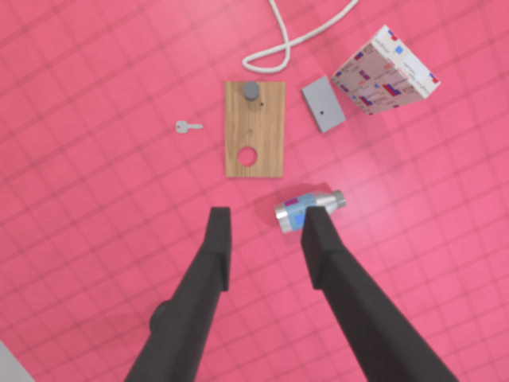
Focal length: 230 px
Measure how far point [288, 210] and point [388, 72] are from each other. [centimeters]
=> 21.4 centimeters
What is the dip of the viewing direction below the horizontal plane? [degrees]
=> 80°
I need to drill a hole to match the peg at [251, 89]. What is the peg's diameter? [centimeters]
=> 2.4 centimeters
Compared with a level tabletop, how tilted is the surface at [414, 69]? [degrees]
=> 0°
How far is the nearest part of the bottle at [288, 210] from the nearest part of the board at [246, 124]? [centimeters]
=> 3.9 centimeters
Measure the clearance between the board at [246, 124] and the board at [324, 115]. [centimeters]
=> 2.5 centimeters
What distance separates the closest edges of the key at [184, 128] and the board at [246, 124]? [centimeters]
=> 3.7 centimeters
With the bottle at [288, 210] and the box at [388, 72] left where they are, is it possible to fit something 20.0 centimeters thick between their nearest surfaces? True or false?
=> false
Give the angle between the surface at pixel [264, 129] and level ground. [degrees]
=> 0°
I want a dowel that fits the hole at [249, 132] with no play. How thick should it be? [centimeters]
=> 1.1 centimeters
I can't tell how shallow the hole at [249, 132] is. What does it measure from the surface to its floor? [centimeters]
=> 0.4 centimeters
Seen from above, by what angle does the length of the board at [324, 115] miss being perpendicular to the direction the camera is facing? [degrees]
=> 61°
